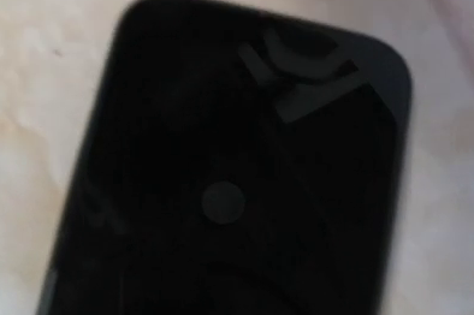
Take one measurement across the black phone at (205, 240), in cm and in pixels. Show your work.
Actual size ≈ 7.4 cm
Opposite edges: (63, 211), (384, 278)
Size in the image = √((384 − 63)² + (278 − 211)²) = 328 px
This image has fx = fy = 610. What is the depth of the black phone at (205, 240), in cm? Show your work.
Depth = focal length × actual size / size in the image = 610 × 7.4 / 328 = 13.8 cm
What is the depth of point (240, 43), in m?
0.145
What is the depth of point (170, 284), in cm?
13.3
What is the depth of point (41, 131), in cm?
14.1
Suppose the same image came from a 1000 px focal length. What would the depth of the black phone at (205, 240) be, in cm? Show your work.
Depth = focal length × actual size / size in the image = 1000 × 7.4 / 328 = 22.6 cm
